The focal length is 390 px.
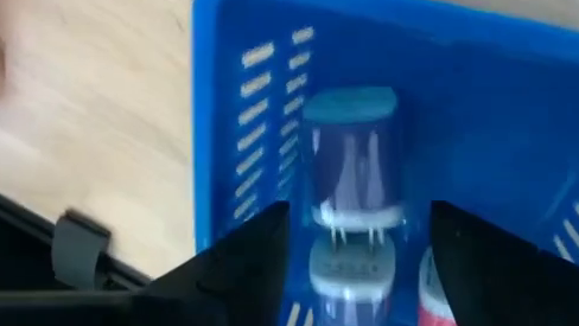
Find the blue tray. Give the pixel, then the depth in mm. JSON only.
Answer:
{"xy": [510, 90], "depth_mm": 111}

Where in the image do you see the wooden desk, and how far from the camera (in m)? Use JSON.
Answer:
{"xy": [72, 102], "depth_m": 0.167}

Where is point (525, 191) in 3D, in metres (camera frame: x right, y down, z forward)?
(0.082, 0.010, 0.127)

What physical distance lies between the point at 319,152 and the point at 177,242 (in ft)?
0.39

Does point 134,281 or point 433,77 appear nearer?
point 433,77

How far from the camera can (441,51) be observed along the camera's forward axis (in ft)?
0.37

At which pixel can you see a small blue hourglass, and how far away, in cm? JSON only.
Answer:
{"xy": [350, 177], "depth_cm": 10.3}

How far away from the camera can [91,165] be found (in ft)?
0.61

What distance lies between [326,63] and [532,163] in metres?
0.07

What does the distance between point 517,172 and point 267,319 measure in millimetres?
96

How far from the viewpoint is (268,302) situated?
0.08 meters

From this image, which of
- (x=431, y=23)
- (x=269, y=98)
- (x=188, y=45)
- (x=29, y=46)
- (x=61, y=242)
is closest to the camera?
(x=431, y=23)

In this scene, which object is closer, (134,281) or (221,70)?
(221,70)

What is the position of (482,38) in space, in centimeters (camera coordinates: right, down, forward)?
(3.1, -2.0, 5.8)

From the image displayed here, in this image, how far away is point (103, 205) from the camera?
0.20m

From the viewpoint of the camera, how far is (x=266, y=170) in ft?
0.39

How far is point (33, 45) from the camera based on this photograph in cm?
15.7

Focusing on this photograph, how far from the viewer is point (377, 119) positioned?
0.10 metres

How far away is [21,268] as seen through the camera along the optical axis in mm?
242
